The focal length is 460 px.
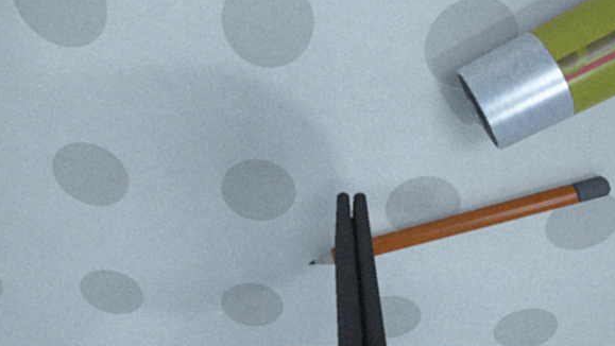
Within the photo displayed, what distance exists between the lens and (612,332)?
20.0cm

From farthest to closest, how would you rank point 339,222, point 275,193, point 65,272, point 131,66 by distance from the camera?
1. point 65,272
2. point 275,193
3. point 131,66
4. point 339,222

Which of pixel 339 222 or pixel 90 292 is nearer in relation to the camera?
pixel 339 222

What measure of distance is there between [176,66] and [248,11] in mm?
28

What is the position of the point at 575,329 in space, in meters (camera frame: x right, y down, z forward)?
(0.116, 0.068, 0.199)

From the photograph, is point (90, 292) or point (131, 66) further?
point (90, 292)

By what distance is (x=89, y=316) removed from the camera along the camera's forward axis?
20.1 centimetres

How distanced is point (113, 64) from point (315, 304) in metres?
0.122

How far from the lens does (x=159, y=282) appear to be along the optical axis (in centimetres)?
18.9

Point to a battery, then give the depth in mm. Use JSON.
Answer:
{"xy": [558, 67], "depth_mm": 113}

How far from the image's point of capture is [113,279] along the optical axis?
18.8 cm

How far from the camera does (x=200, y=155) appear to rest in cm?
15.6

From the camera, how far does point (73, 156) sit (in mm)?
157

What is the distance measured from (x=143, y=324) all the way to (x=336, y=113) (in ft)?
0.433

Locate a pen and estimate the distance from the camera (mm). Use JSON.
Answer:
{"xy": [484, 217], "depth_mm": 160}

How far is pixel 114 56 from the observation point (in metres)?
0.138

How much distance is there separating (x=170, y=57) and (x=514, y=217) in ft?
0.411

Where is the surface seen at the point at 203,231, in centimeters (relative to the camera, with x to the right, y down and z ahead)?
(-4.0, 2.2, 17.4)

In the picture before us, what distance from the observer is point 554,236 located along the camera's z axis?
17.2cm
